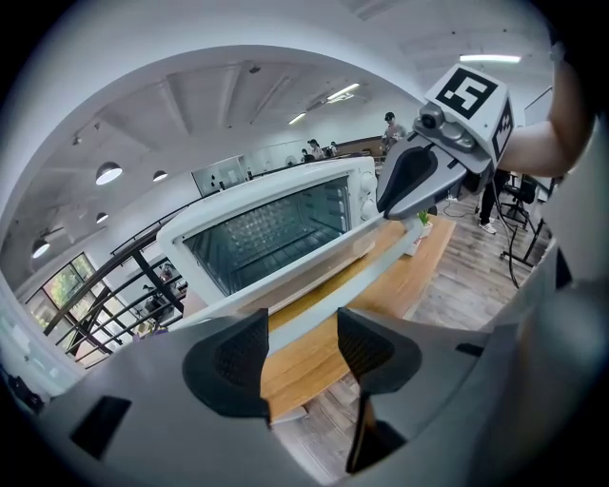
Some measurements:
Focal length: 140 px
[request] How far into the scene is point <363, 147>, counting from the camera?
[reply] about 4.41 metres
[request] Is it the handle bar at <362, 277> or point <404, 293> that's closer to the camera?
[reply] the handle bar at <362, 277>
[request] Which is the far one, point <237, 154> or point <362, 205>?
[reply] point <237, 154>
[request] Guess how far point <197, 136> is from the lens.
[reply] about 3.55 metres
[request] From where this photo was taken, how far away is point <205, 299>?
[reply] about 0.20 metres
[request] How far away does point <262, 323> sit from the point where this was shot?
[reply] about 0.08 metres
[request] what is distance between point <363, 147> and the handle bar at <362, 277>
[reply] about 5.84 metres
